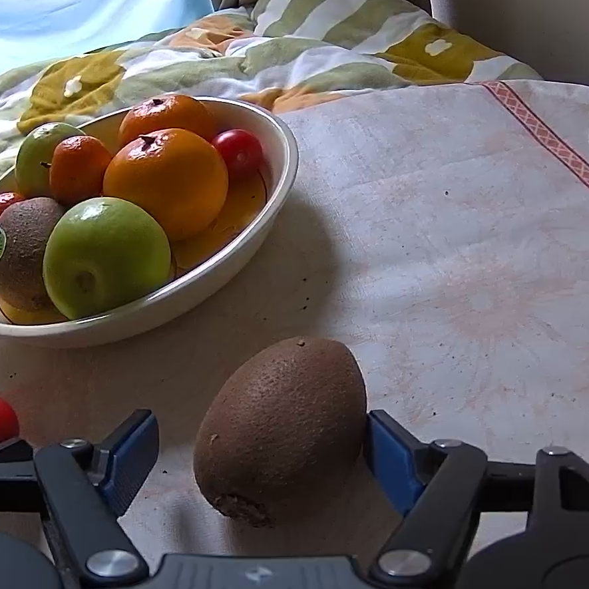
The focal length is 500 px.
> If you listed the objects in the order a Hebrew reader scans a line, which comes first, the orange at pixel (170, 174) or the kiwi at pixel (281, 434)?
A. the orange
B. the kiwi
B
> If the image is cropped to the columns between its right edge and the kiwi's center, is the orange at pixel (170, 174)'s center inside the crop?
A. yes
B. no
B
> If the true camera distance of the kiwi were mistakenly recorded as the distance of the orange at pixel (170, 174), would the recorded value for the orange at pixel (170, 174) be too low or too high?
A. too high
B. too low
B
> Would a student be correct in claiming the camera is closer to the orange at pixel (170, 174) than to the kiwi?
A. no
B. yes
A
